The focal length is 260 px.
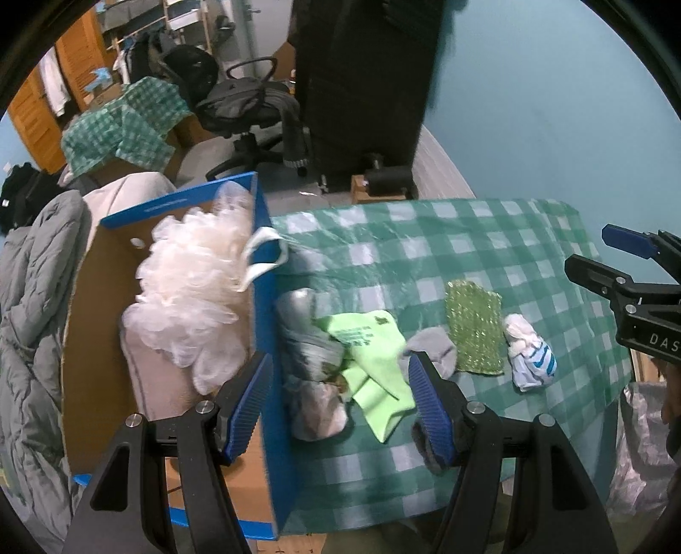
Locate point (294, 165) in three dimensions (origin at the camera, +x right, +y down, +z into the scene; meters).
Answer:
(-0.220, -0.611, 1.199)

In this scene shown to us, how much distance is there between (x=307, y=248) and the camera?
315 mm

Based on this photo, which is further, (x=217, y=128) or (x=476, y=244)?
(x=217, y=128)

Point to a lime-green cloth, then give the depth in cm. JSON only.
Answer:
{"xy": [375, 362], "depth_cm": 24.0}

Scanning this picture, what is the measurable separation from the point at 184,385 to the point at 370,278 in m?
0.230

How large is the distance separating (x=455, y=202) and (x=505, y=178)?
1.337 feet

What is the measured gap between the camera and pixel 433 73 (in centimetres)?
68.7

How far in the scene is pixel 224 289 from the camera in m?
0.187

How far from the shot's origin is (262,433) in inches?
5.35

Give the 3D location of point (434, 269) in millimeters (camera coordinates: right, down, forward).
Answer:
(117, -23, 305)

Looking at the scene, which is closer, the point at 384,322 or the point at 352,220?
the point at 384,322

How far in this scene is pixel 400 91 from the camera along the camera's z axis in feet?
2.531

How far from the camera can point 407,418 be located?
0.764 feet

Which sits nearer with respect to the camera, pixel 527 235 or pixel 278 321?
pixel 278 321

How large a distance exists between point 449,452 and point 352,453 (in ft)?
0.641

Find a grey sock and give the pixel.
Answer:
(430, 347)

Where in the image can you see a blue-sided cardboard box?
[266, 324]

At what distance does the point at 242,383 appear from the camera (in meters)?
0.085

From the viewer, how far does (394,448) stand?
0.720ft

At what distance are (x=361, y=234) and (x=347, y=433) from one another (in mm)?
231
